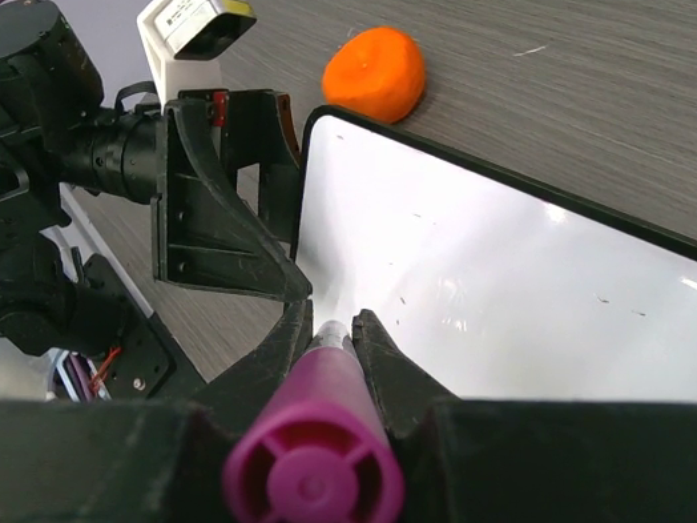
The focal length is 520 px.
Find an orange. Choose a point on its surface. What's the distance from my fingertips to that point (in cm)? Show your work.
Where the fingertips would meet: pixel (331, 319), depth ≈ 14.9 cm
Orange: pixel (373, 77), depth ≈ 39.7 cm
Ahead = object depth - fingertip depth = 39.7 - 14.9 = 24.8 cm
Right of the fingertips ≈ 2.7 cm
Down from the fingertips ≈ -15.4 cm
Total distance = sqrt(ahead^2 + right^2 + down^2) = sqrt(24.8^2 + 2.7^2 + (-15.4)^2) = 29.3 cm
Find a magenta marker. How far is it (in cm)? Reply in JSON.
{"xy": [314, 482], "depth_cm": 5.5}
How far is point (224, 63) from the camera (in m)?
0.593
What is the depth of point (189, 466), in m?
0.040
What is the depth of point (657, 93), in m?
0.339
